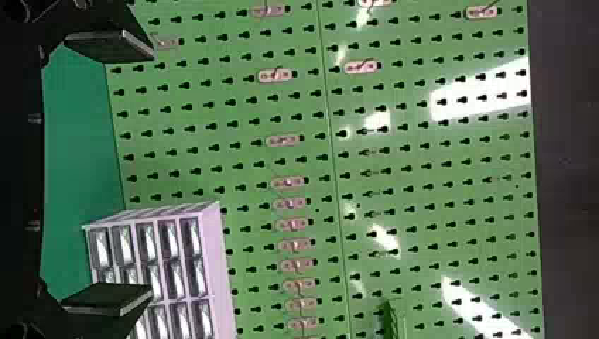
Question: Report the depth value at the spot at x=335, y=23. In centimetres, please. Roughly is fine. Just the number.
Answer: 70

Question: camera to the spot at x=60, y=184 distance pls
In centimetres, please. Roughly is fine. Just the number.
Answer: 52

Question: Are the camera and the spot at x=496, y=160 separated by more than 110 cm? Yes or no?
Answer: No.

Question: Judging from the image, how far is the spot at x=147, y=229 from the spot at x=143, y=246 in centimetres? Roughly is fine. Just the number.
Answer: 4

